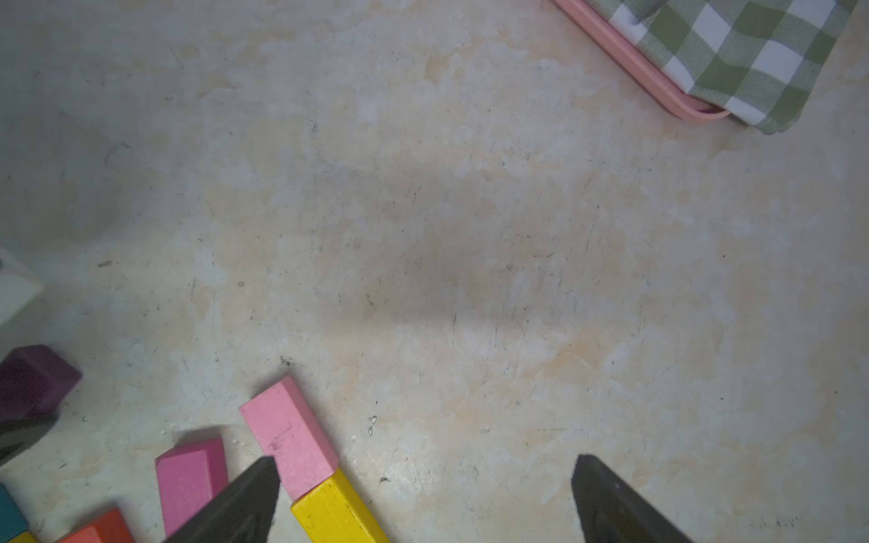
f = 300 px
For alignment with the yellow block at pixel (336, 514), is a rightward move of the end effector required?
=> no
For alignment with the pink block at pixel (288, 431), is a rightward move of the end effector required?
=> no
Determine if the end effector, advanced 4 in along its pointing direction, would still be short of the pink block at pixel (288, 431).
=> no
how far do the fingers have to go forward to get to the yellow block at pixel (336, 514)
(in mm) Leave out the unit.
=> 38
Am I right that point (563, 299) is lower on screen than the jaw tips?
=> no
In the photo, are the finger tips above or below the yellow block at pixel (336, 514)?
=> above
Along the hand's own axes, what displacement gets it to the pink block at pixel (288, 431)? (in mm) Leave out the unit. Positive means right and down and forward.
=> -81, 59, 57
